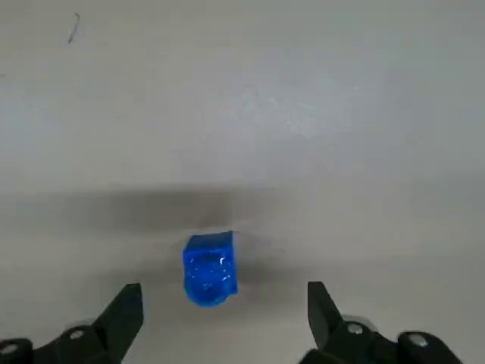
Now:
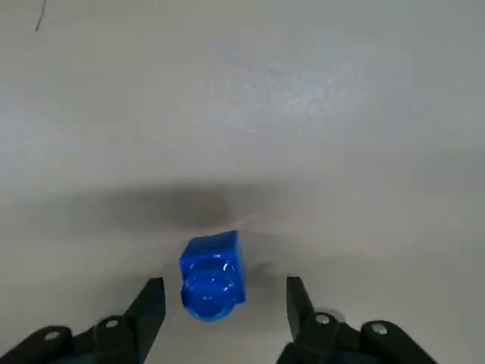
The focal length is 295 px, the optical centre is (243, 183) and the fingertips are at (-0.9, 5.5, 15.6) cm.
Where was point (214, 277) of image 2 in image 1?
[213, 269]
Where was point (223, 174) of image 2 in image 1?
[224, 180]
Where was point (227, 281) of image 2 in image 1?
[224, 273]
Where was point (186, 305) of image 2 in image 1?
[188, 291]
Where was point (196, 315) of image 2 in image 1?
[196, 300]
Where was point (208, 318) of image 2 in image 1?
[207, 303]
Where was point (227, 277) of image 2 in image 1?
[224, 269]
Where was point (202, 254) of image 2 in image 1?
[203, 249]
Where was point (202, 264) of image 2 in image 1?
[203, 258]
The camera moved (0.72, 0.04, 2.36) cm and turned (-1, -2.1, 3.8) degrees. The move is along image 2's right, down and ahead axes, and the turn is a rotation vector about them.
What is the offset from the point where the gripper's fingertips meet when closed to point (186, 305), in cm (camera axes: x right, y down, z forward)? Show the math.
Same point in image 1: (188, 291)
Lens distortion: small
Without the rotation = (188, 291) rotated by (1, 2.1, -3.8) degrees = (206, 288)
Shift in x = 206 - 186 = 20 px
Pixels from centre = 206 - 243 = -37 px
Depth = (focal length × move right - pixels from centre × move ahead) / shift = (295 × 0.72 - (-37) × 2.36) / 20 = (212.4 - (-87.32)) / 20 = 299.72 / 20 = 15.0 cm
Right of the camera = (x - centre x) × depth / focal length = (186 - 243) × 15.0 / 295 = -2.9 cm
Down from the camera = (y - centre y) × depth / focal length = (305 - 183) × 15.0 / 295 = 6.2 cm
Offset = (right, down, depth) - fingertips = (-2.9, 6.2, 15.0) - (-0.9, 5.5, 15.6) = (-2.0, 0.7, -0.6) cm
Is that point where the fingertips would close? maybe
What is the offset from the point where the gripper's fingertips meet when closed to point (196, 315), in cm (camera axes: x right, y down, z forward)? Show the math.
Same point in image 1: (196, 300)
Lens distortion: small
Without the rotation = (196, 300) rotated by (1, 2.1, -3.8) degrees = (215, 296)
Shift in x = 215 - 196 = 19 px
Pixels from centre = 215 - 243 = -28 px
Depth = (focal length × move right - pixels from centre × move ahead) / shift = (295 × 0.72 - (-28) × 2.36) / 19 = (212.4 - (-66.08)) / 19 = 278.48 / 19 = 14.7 cm
Right of the camera = (x - centre x) × depth / focal length = (196 - 243) × 14.7 / 295 = -2.3 cm
Down from the camera = (y - centre y) × depth / focal length = (315 - 183) × 14.7 / 295 = 6.6 cm
Offset = (right, down, depth) - fingertips = (-2.3, 6.6, 14.7) - (-0.9, 5.5, 15.6) = (-1.4, 1.1, -0.9) cm
Is that point where the fingertips would close? maybe
